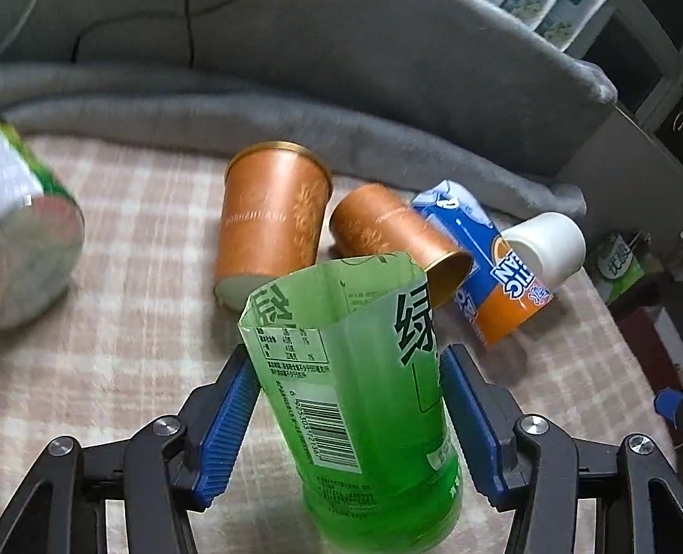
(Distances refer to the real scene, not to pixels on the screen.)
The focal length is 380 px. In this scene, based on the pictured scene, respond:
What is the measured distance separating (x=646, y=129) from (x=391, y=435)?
2074 millimetres

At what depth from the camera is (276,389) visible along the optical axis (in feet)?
0.333

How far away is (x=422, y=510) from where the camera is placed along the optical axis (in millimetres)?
109

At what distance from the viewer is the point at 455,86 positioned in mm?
330

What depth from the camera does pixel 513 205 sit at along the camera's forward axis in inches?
15.39

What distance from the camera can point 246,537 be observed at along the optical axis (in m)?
0.143

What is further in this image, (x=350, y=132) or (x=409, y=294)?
(x=350, y=132)

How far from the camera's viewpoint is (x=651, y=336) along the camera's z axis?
562mm

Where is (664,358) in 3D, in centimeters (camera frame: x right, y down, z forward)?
(62.4, 17.3, 53.4)

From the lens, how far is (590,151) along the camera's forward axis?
0.436 m

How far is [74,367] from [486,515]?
246mm

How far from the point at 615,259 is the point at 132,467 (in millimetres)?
803

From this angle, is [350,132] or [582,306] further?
[582,306]

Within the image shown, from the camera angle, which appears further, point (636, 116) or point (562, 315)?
point (636, 116)

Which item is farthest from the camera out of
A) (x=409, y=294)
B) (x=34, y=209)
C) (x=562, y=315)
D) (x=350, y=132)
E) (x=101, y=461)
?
(x=562, y=315)

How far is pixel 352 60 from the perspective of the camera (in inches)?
11.53

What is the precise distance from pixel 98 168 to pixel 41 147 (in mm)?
60

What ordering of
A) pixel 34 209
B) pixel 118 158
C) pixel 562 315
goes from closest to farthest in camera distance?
pixel 34 209 → pixel 118 158 → pixel 562 315

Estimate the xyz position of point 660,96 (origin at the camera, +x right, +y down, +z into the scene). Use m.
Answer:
(1.548, -0.845, 1.204)

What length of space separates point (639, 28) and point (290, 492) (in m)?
1.780

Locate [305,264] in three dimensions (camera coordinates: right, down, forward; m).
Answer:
(-0.019, -0.006, 0.199)

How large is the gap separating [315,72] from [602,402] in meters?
0.402

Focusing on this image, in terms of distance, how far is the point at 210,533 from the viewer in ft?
0.453
